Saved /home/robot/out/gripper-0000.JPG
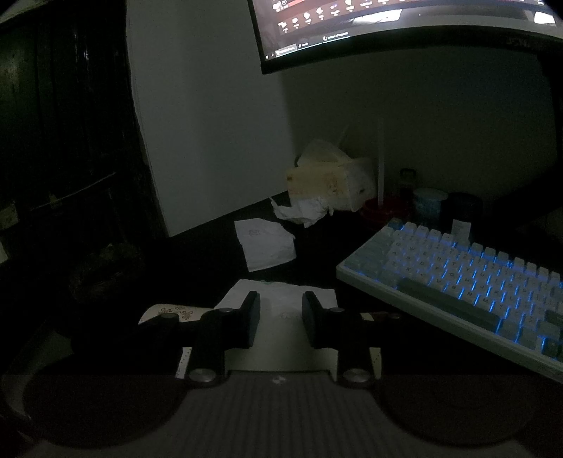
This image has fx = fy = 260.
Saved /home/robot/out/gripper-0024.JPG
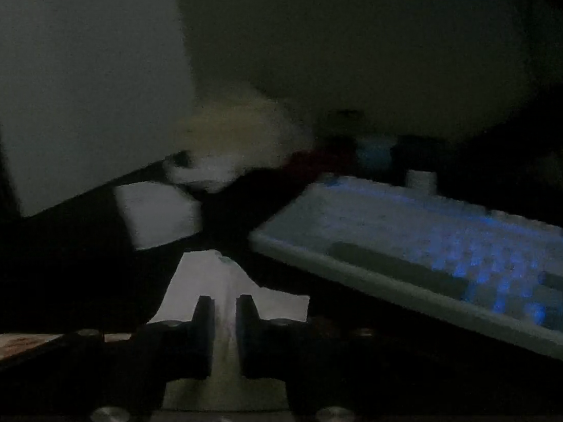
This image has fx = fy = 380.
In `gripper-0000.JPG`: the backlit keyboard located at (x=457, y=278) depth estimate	0.23 metres
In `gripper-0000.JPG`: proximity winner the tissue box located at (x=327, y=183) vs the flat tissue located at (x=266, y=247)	the flat tissue
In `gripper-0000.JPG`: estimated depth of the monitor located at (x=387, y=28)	0.16 metres
